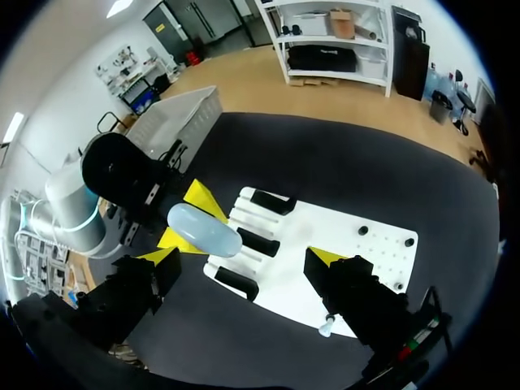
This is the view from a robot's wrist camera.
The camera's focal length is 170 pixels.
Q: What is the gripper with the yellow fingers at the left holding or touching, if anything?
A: A pale blue, rounded oblong object
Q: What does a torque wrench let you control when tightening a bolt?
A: It lets you control how much turning force is applied to the bolt.
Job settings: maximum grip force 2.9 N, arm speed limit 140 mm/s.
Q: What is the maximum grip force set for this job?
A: The maximum grip force is 2.9 N.
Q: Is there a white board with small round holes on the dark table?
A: Yes, a white board with small round holes is on the table.
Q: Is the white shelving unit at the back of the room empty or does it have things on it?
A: The shelving unit has things on it.
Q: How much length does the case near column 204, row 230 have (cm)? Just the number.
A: 5.6
